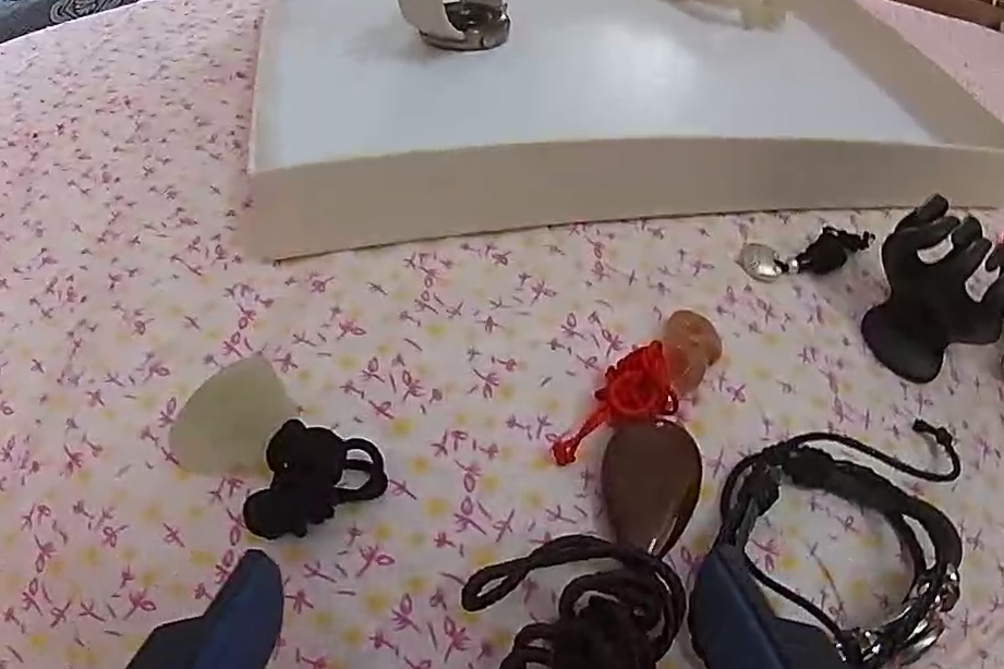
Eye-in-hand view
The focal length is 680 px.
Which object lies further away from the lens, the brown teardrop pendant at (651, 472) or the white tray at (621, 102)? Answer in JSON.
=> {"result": "white tray"}
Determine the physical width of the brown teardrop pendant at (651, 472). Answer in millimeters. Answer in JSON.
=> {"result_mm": 23}
